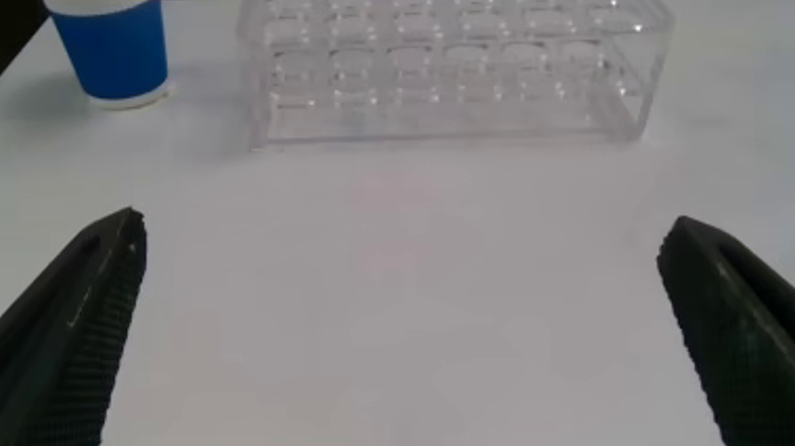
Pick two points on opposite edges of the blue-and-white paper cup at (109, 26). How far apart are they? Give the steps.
Physical size ~ 6.4 cm
Edge pixels: (58, 30), (162, 22)
Size in pixels = sqrt((162 - 58)**2 + (30 - 22)**2) = 104 px
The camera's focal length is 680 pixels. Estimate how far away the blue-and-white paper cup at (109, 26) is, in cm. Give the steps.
Distance from the camera = focal length * physical size / size in pixels = 680 * 6.4 / 104 = 41.8 cm
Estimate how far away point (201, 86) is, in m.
0.475
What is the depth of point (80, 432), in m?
0.090
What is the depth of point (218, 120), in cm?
43.9
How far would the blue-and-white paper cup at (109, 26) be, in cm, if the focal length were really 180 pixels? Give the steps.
Distance from the camera = focal length * physical size / size in pixels = 180 * 6.4 / 104 = 11.1 cm
